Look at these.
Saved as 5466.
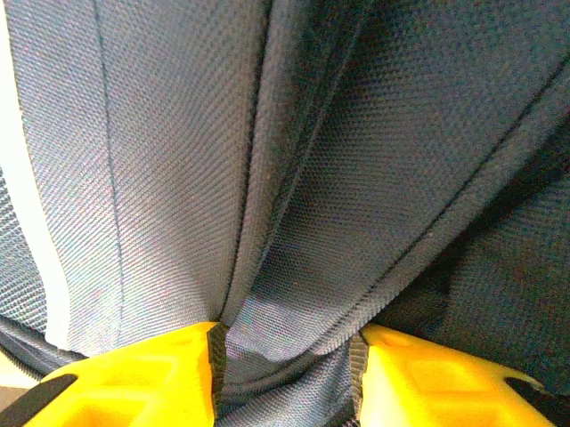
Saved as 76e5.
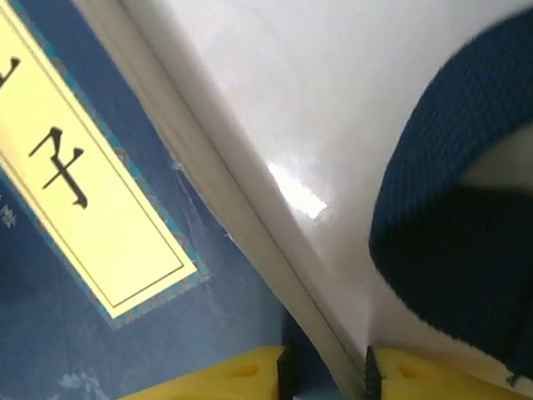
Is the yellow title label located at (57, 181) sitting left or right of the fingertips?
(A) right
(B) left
B
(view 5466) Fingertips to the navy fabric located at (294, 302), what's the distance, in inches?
0.6 in.
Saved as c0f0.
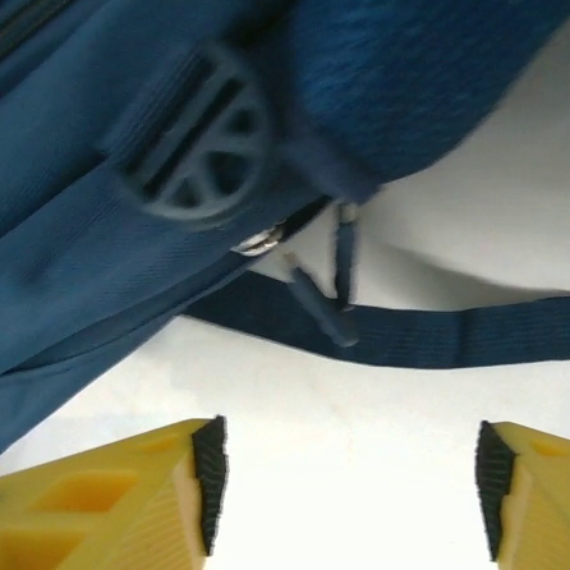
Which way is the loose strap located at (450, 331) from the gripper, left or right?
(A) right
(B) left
A
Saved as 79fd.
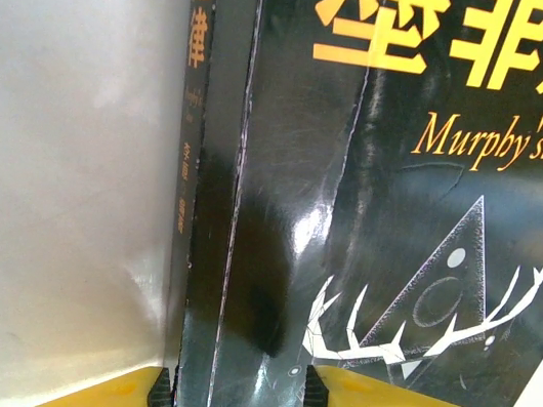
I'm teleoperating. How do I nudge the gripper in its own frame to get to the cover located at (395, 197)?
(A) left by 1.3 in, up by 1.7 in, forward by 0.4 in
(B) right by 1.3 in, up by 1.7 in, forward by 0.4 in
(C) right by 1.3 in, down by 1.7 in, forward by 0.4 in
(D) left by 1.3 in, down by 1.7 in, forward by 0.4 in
B
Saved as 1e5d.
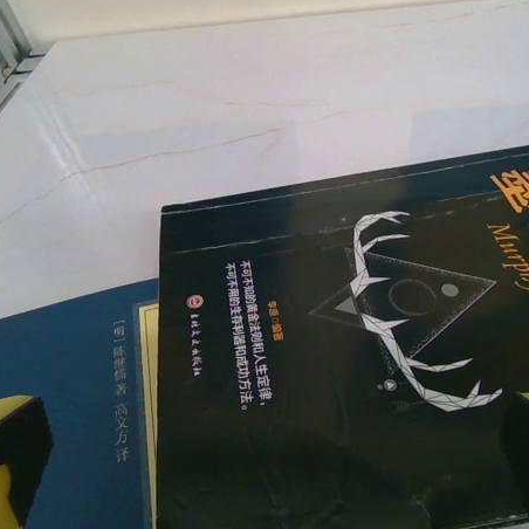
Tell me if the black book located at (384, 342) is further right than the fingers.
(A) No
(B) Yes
B
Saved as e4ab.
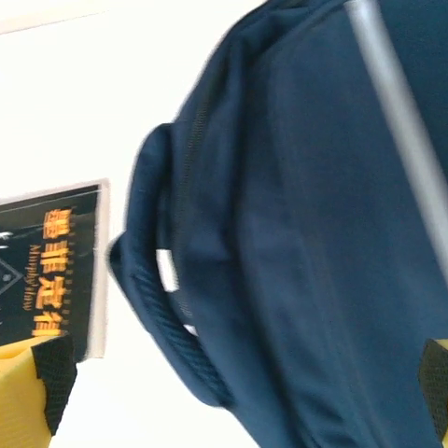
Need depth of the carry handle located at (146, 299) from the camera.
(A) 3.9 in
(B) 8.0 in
B
